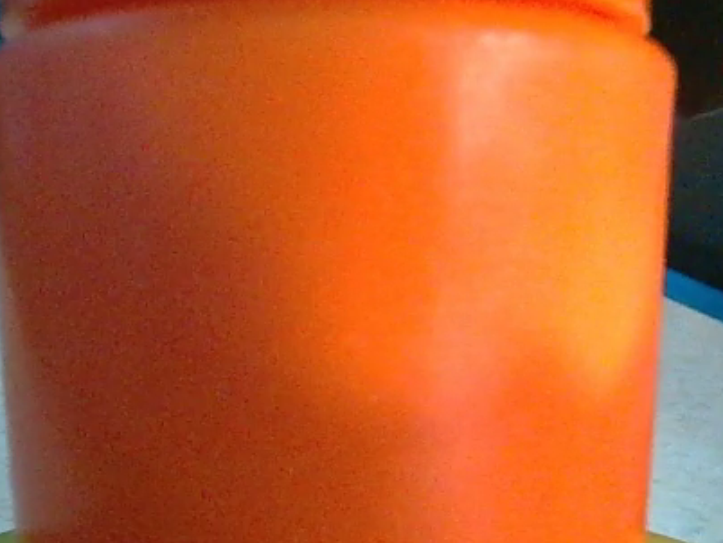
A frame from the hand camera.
Prompt: Is distance camera to the point at (x=401, y=261) smaller than 0.8 inches? Write 1 for yes and 0 for no.
Response: 0

Prompt: is the point at (x=650, y=358) closer than 1 inch to the camera
Write 1 for yes and 0 for no.
Response: 0

Prompt: Going by depth from the camera, is the point at (x=506, y=182) the nearer one relative to the point at (x=689, y=108)? Write 1 for yes and 0 for no.
Response: 1

